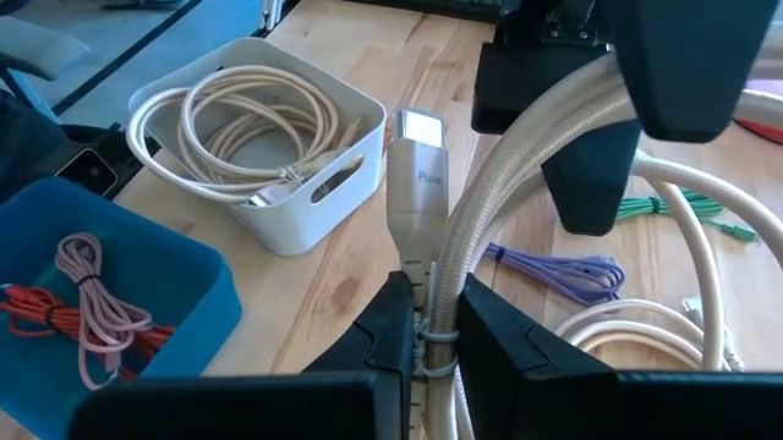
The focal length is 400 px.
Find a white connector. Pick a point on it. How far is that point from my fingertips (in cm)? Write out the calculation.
Where the fingertips would meet: at (437, 288), depth: about 10.9 cm
White connector: at (417, 159), depth: about 9.9 cm
Ahead = object depth - fingertip depth = 9.9 - 10.9 = -1.0 cm
Right of the fingertips: about -0.6 cm
Down from the fingertips: about -3.4 cm
Straight-line distance = sqrt(ahead^2 + right^2 + down^2) = sqrt((-1.0)^2 + (-0.6)^2 + (-3.4)^2) = 3.6 cm
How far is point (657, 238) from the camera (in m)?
0.344
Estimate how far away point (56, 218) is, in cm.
31.1
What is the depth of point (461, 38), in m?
0.532
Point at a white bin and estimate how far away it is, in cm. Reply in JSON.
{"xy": [291, 224], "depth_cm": 30.6}
